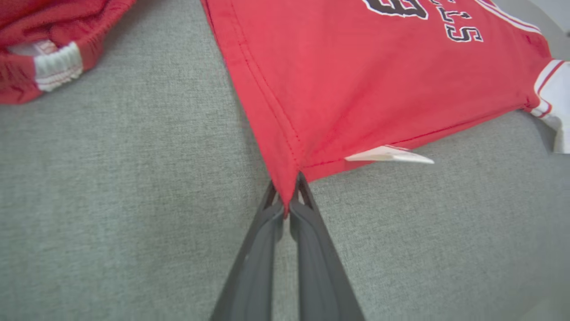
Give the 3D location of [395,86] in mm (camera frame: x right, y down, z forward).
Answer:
(80, -47, 152)

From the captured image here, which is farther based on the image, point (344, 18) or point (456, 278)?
point (344, 18)

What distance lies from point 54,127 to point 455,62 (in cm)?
27.6

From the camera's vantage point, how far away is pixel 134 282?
9.2cm

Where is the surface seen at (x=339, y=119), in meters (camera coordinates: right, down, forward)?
(0.035, -0.020, 0.131)

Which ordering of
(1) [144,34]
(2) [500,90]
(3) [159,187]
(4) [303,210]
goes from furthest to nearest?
(2) [500,90]
(1) [144,34]
(3) [159,187]
(4) [303,210]

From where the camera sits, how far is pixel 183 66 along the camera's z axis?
12.6 cm

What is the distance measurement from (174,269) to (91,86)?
0.102 meters

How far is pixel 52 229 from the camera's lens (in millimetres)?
90

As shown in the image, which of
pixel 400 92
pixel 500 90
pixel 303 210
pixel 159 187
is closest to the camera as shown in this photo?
pixel 303 210

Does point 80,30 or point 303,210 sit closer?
point 303,210

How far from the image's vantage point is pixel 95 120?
106 mm

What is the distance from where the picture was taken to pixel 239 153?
0.382 ft

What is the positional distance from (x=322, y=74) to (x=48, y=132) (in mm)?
146

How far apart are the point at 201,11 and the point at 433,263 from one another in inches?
8.68

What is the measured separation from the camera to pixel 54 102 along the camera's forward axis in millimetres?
105

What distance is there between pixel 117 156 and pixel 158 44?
71 millimetres

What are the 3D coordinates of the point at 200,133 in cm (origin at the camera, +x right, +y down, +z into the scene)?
(-4.3, -1.0, 11.5)

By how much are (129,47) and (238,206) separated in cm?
11.1

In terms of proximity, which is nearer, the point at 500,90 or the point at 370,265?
the point at 370,265

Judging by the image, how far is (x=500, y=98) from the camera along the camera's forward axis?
0.177m

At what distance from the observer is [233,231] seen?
106 mm

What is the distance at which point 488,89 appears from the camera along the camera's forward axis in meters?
0.177
